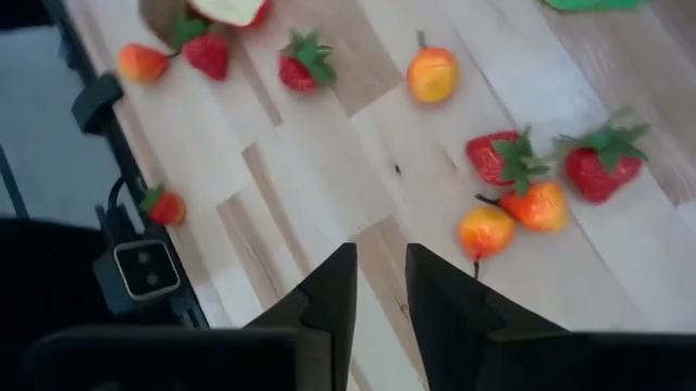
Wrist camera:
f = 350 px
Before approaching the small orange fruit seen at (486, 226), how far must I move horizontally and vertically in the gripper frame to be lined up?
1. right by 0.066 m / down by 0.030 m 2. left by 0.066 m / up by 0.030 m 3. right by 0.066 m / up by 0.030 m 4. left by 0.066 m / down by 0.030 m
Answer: 1
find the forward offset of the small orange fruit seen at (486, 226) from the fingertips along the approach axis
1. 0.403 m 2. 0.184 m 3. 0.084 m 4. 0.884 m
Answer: 3
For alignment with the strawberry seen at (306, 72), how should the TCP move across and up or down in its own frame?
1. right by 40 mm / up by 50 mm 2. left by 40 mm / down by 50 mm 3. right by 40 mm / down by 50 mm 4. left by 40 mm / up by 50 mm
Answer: 4
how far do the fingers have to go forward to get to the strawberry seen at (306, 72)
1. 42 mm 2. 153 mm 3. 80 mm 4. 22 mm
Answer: 2
